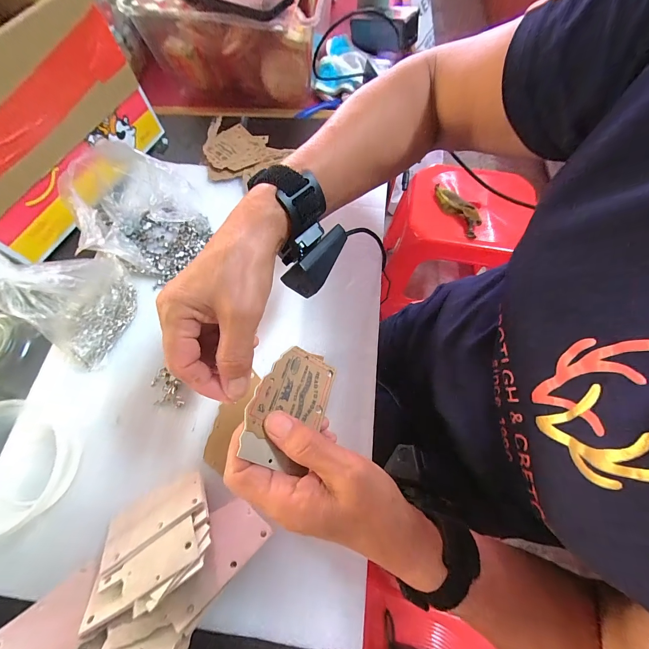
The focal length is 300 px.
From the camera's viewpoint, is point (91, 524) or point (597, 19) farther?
point (91, 524)

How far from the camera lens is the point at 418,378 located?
1.259 ft

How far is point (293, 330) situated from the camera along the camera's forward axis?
35.1 cm

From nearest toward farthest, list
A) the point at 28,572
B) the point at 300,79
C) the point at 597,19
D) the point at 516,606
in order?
the point at 597,19, the point at 516,606, the point at 28,572, the point at 300,79

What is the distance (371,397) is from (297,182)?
226mm

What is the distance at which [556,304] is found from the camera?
20.8cm

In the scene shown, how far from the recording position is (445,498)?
0.271m

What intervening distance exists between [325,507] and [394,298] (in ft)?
2.904

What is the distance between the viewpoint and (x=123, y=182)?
1.204 feet

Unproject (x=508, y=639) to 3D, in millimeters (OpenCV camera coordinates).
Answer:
(132, 226, 217)

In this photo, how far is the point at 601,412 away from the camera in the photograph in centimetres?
17.3

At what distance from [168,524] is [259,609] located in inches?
4.47

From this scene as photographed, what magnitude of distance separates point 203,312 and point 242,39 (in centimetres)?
52.3

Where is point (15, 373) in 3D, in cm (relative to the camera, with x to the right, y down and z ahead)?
(-33.1, 5.3, 32.3)

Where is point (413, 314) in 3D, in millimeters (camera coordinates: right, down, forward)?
(144, -15, 487)

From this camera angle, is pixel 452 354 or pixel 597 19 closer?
pixel 597 19

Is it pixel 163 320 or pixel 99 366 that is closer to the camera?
pixel 163 320

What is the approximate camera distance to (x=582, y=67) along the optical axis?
0.620 feet

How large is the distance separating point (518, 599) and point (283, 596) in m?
0.194

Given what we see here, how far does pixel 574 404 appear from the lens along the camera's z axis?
0.617ft

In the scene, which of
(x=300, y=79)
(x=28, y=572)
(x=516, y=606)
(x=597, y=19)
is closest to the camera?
(x=597, y=19)

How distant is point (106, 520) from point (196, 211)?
35.7 centimetres

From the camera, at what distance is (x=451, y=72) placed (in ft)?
0.831
